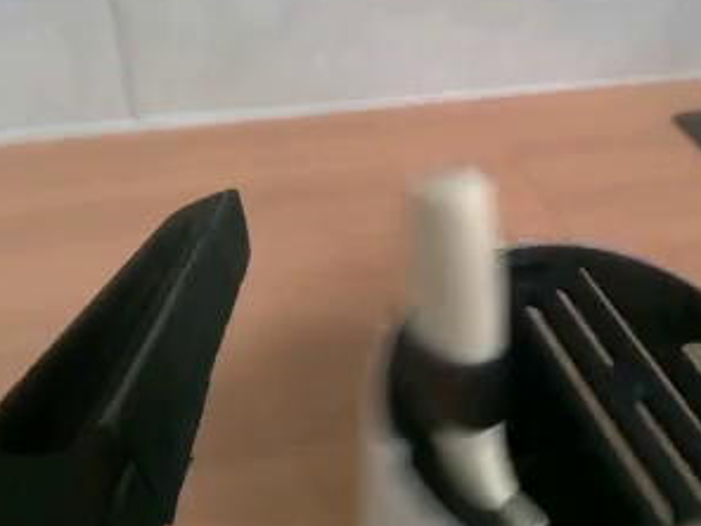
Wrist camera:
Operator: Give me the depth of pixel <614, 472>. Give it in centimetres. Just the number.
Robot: 21.6
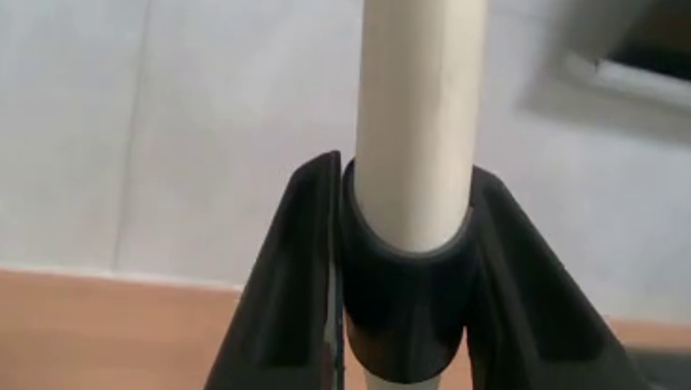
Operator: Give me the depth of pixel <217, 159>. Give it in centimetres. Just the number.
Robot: 70.8
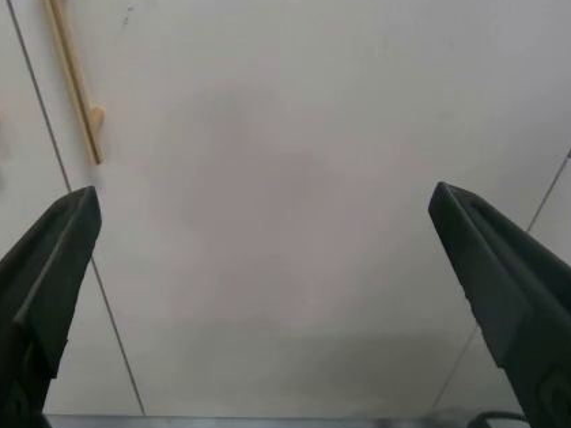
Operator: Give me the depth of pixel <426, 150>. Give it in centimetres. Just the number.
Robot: 34.3
